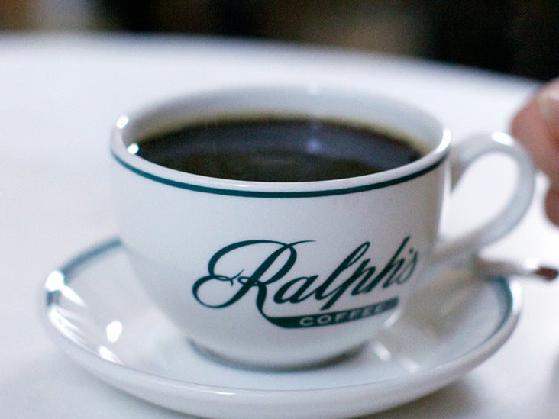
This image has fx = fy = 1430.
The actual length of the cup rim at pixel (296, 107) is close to 107 millimeters.
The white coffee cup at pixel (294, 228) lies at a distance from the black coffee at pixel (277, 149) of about 59 millimeters.
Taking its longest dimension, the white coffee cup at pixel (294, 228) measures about 118 millimeters.
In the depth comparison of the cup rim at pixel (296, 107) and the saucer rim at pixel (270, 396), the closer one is the saucer rim.
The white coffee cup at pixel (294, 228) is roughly 80 millimeters across.
